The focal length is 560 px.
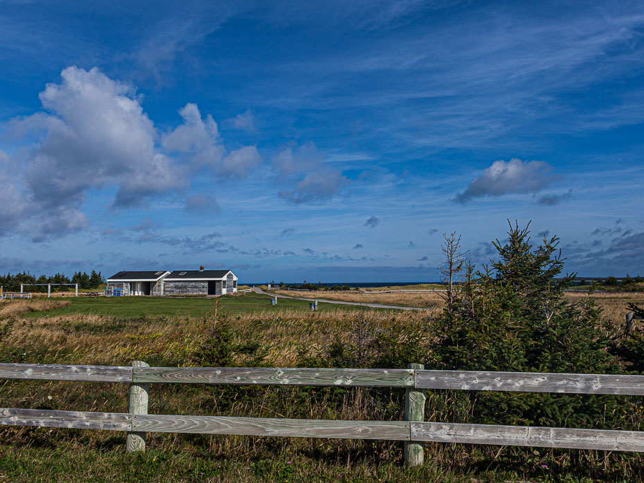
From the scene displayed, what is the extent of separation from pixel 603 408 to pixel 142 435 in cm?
582

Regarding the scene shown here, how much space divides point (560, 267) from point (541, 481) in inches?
219

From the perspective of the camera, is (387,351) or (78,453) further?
(387,351)

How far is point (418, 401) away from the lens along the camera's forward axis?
6.40 m

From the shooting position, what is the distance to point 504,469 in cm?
634

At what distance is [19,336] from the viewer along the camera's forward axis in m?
18.9

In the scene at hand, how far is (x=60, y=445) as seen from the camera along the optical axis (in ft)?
24.2

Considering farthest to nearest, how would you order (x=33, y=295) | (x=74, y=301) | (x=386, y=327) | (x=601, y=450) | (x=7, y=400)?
(x=33, y=295) > (x=74, y=301) > (x=386, y=327) > (x=7, y=400) > (x=601, y=450)

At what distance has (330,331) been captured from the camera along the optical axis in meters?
20.6

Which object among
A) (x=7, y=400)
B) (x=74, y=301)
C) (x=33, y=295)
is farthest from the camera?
(x=33, y=295)

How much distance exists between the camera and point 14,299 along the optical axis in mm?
53932

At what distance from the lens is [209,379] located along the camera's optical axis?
6.87 m

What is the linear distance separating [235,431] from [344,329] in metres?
12.1

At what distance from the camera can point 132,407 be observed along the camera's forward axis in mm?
7063

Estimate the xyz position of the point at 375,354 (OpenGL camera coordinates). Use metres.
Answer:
(0.92, -1.96, -9.71)

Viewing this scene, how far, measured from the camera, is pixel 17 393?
388 inches

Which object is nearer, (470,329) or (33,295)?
(470,329)

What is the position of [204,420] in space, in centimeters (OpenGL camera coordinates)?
(-141, -215, -675)

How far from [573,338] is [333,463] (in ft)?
13.1

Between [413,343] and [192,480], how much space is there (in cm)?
458

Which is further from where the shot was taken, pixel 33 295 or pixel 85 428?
pixel 33 295

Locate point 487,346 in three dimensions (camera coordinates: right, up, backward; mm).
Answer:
(2301, -1465, -7815)

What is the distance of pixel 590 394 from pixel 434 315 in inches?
166
